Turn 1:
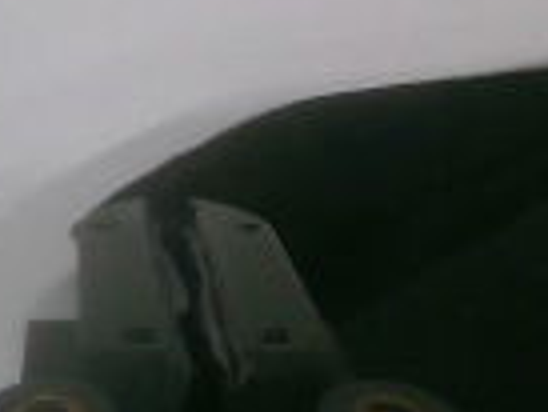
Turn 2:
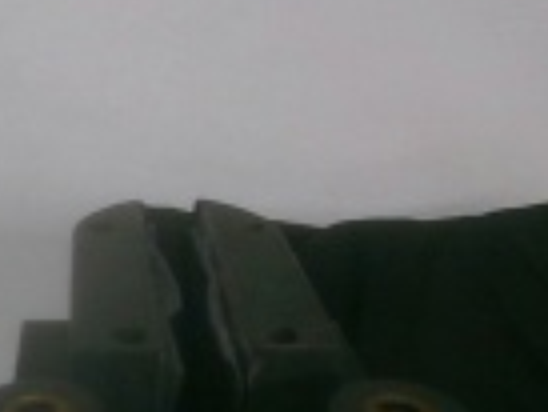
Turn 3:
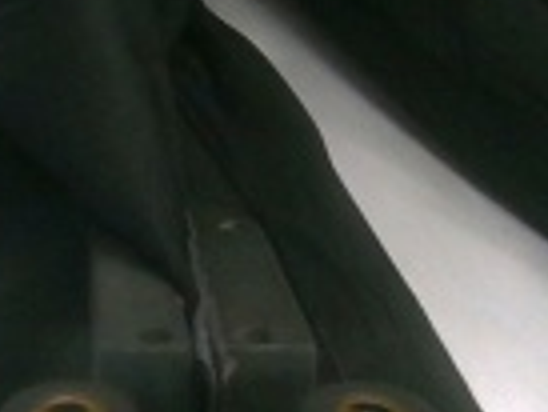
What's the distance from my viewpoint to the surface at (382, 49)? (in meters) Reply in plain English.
The camera's distance to the surface at (382, 49) comes out to 0.233 metres.

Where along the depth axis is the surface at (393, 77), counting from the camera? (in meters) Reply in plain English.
In camera coordinates, the surface at (393, 77) has a depth of 0.235 metres.

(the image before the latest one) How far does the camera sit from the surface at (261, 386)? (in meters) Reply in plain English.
From the look of it, the surface at (261, 386) is 0.078 metres from the camera.

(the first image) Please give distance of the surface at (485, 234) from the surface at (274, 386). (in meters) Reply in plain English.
The 3D distance between the surface at (485, 234) and the surface at (274, 386) comes to 0.113 metres.

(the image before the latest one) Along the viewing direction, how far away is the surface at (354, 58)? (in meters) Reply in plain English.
The scene depth at the surface at (354, 58) is 0.279 metres.

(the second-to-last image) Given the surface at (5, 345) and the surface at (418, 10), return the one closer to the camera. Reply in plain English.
Checking the surface at (5, 345) against the surface at (418, 10), the one with less depth is the surface at (5, 345).

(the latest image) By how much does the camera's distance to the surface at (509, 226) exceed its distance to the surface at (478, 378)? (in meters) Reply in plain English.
Along the optical axis, the surface at (509, 226) lies beyond the surface at (478, 378) by 0.033 metres.

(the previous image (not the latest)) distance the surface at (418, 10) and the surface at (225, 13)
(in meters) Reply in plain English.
The surface at (418, 10) and the surface at (225, 13) sit about 0.089 metres from each other.

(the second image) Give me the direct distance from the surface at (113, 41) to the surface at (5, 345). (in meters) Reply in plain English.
Between the surface at (113, 41) and the surface at (5, 345), the distance is 0.097 metres.

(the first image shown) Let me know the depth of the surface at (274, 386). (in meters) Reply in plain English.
The z-distance from the camera to the surface at (274, 386) is 0.079 metres.

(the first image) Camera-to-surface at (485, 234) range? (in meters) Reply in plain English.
Relative to the camera, the surface at (485, 234) sits at a depth of 0.184 metres.

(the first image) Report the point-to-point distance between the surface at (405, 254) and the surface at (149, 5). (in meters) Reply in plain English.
The distance of the surface at (405, 254) from the surface at (149, 5) is about 0.070 metres.

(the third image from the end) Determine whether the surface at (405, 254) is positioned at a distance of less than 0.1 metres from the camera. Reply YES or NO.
NO.

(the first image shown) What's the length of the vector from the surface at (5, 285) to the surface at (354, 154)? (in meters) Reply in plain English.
The estimated distance from the surface at (354, 154) to the surface at (5, 285) is 0.077 metres.

